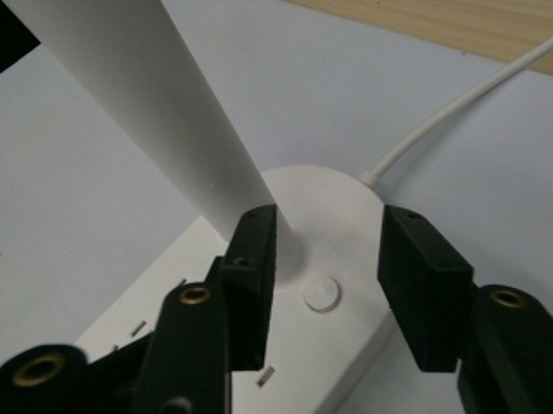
wooden strip in frame:
YES
post (x, y):
151,104
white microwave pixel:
can't see any white microwave
line length the small round button at 322,294 to the spot at pixel 424,211:
0.075 m
deeper of the spot at pixel 370,102 and the spot at pixel 363,356:
the spot at pixel 370,102
